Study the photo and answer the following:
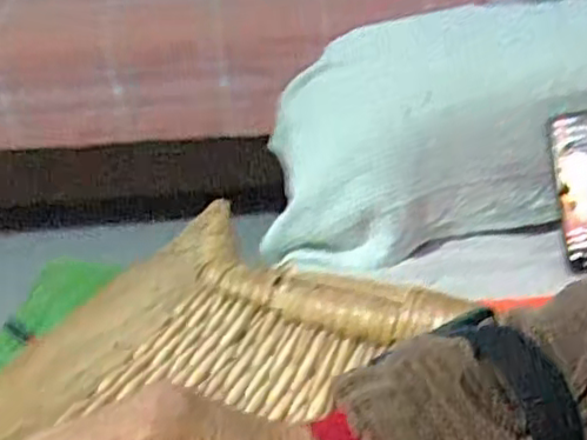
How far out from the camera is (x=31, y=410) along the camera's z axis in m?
0.47

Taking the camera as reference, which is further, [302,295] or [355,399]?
[302,295]

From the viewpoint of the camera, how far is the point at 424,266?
2.709ft

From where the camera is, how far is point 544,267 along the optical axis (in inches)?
33.05

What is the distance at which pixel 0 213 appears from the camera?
177.6cm

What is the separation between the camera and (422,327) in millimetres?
459

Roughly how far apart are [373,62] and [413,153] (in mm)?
159

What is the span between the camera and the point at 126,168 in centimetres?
167.0

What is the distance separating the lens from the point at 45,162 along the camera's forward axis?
1.68 m

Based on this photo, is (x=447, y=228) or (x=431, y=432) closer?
(x=431, y=432)

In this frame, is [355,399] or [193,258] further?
[193,258]

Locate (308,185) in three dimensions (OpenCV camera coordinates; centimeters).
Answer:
(1.6, -3.7, 81.2)

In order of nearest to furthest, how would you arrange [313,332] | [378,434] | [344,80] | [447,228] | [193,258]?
[378,434]
[313,332]
[193,258]
[447,228]
[344,80]

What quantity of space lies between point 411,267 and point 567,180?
0.18 metres

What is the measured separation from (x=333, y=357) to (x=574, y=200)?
40.8 centimetres

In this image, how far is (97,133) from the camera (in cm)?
166.3

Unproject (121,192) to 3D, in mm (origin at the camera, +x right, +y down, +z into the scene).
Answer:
(-392, -63, 1746)

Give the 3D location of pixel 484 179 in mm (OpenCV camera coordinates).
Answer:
(202, -43, 816)

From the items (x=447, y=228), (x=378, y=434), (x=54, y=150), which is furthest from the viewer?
(x=54, y=150)

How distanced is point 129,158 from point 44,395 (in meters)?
1.20

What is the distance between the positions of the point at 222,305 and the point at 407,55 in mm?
499

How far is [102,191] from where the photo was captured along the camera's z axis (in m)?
1.74
